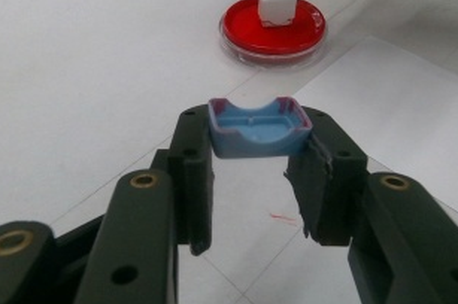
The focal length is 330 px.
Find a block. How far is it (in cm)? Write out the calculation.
Location: (276, 3)
Opposite edges: (258, 5), (294, 5)
Size in pixels = 294 − 258 = 36 px
Actual size ≈ 2.5 cm
Distance from the camera = focal length × actual size ÷ size in pixels = 330 × 2.5 ÷ 36 = 22.9 cm
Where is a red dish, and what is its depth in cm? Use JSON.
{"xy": [242, 32], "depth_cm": 23.5}
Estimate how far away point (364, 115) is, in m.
0.201
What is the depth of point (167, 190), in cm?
7.3
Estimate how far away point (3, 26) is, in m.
0.269
